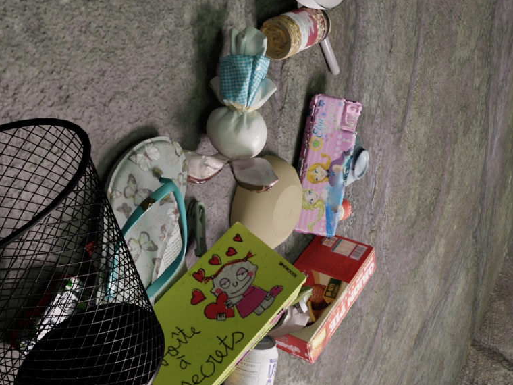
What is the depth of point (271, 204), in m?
0.91
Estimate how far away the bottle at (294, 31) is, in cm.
86.0
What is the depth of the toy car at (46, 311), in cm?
63.1
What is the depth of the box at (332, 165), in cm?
101.1
